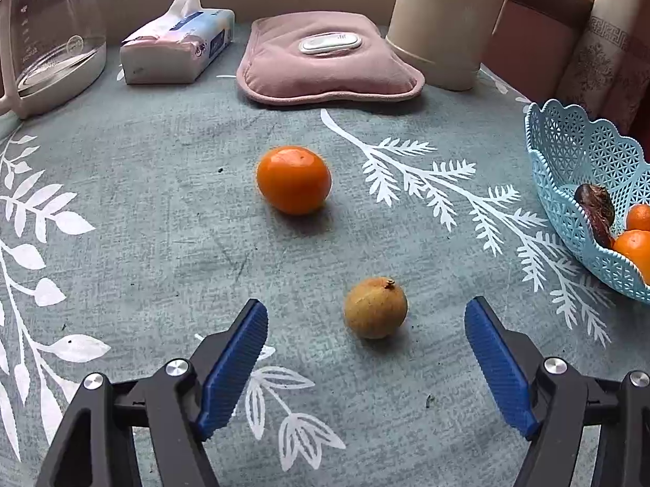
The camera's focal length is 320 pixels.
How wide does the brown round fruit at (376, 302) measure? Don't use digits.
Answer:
one inch
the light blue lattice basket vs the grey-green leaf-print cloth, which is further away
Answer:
the light blue lattice basket
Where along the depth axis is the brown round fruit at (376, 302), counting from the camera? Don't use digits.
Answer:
five inches
